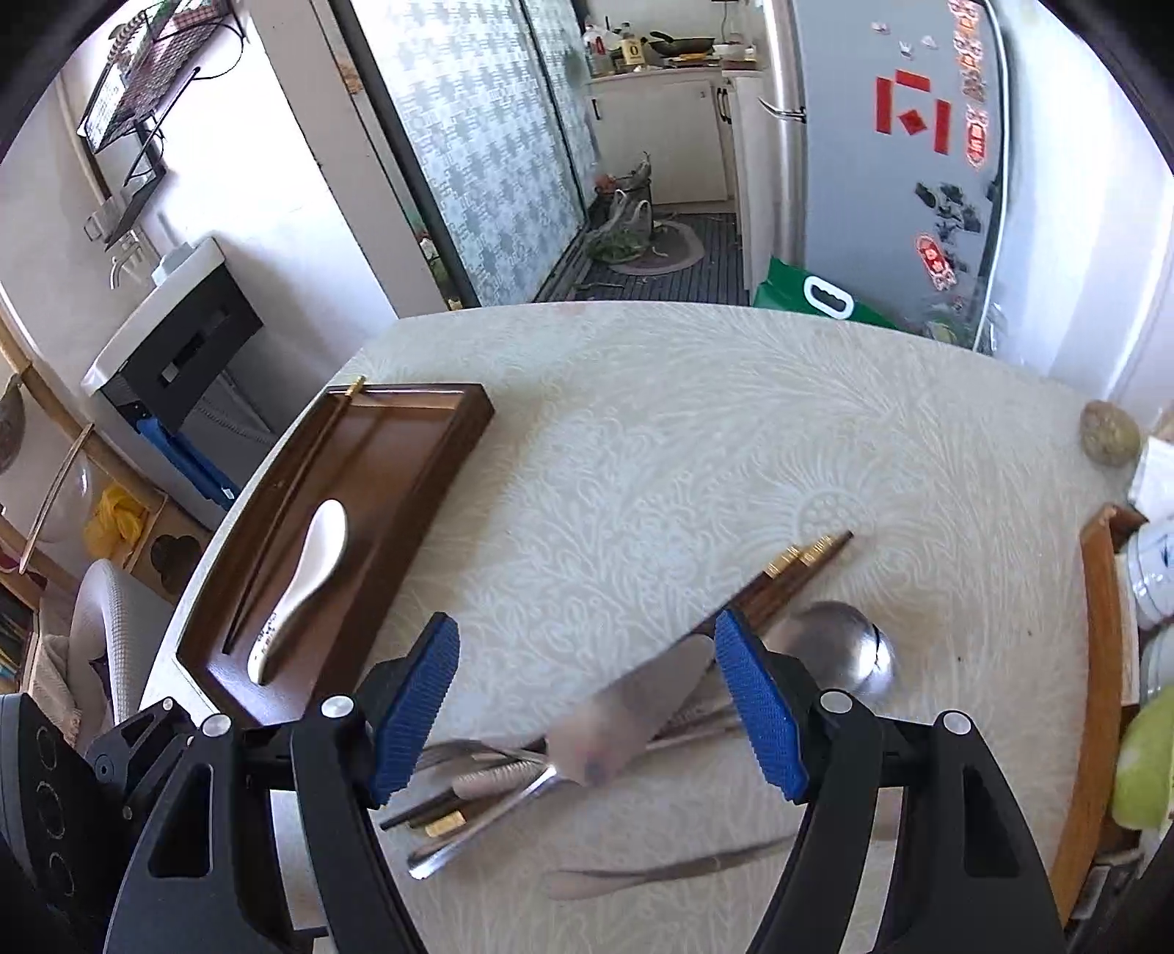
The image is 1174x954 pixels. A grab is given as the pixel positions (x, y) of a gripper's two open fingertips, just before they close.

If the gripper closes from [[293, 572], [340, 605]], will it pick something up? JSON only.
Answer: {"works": true}

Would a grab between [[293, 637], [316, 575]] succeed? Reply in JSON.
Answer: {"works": false, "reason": "too_narrow"}

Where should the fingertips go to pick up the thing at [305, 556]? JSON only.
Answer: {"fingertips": [[281, 591], [328, 627]]}

